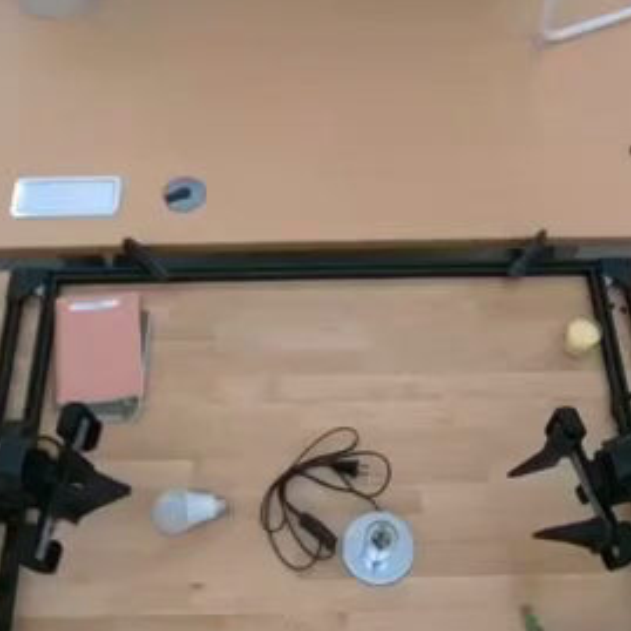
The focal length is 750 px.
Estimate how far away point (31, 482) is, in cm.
80.3
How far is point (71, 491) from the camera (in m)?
0.799
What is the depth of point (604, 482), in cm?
85.6
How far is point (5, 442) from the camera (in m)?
0.769
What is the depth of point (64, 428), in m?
0.831
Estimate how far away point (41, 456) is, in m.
0.816
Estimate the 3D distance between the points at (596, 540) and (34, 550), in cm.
61.0
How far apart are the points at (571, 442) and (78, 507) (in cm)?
56.2
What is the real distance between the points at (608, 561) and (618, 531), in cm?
5.8
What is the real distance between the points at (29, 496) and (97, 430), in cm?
12.4
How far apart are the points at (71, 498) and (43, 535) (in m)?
0.049
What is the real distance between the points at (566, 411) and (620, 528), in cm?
14.7
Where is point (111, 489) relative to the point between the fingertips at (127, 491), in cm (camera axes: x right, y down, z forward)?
-1.7, -0.3, -0.4
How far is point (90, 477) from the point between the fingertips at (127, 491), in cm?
4.4
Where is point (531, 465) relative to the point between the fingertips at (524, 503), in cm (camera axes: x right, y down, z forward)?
1.3, -4.1, 1.7
